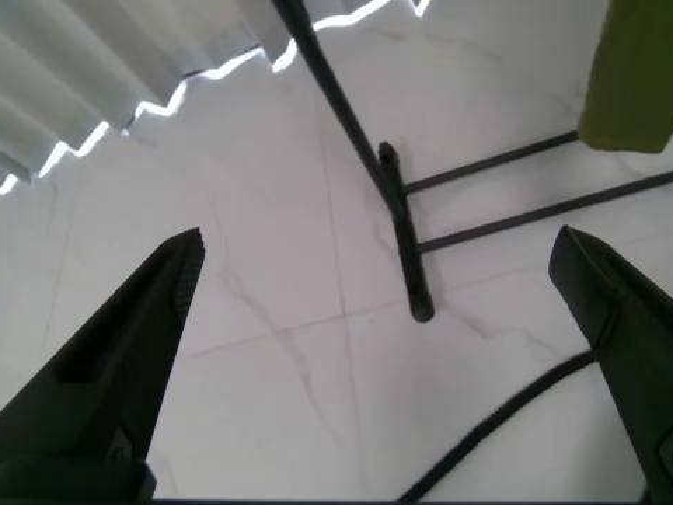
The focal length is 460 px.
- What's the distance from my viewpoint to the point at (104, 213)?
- 129.1 cm
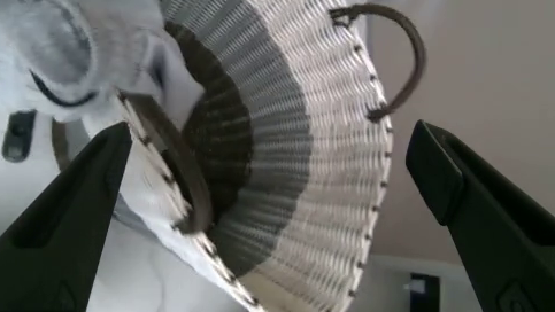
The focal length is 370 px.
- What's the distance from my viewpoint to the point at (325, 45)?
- 50.6 cm
